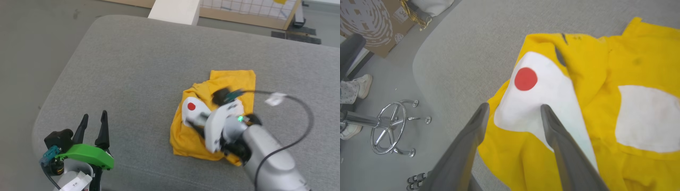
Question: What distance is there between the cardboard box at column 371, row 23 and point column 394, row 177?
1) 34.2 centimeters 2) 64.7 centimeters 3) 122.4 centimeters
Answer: 3

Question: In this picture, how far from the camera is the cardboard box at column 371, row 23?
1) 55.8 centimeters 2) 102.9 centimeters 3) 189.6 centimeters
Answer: 2

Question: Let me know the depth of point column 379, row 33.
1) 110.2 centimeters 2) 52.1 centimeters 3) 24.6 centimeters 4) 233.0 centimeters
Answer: 1

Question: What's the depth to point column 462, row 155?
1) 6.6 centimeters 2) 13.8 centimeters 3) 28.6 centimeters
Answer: 1

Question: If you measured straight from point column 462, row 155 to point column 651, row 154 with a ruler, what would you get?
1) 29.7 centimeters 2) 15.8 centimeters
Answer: 2

